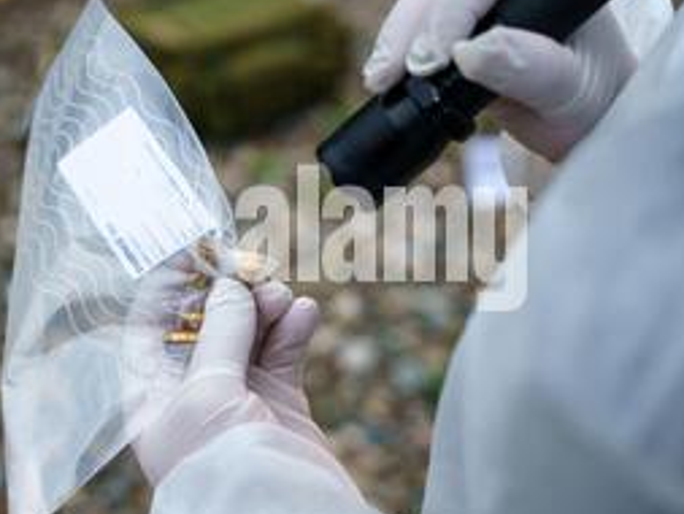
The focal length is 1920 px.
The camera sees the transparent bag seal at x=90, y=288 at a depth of 77.5 cm.
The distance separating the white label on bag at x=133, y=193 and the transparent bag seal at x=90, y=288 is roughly 4.2 cm.
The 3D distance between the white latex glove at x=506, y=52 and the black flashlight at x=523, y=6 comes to 2.0 cm.
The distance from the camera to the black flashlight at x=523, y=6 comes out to 76.7 cm.
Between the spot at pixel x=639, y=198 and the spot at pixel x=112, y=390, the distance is 28.9 cm.
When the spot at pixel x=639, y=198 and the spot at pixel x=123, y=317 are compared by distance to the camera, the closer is the spot at pixel x=639, y=198.
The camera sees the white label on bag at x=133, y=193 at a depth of 77.1 cm.
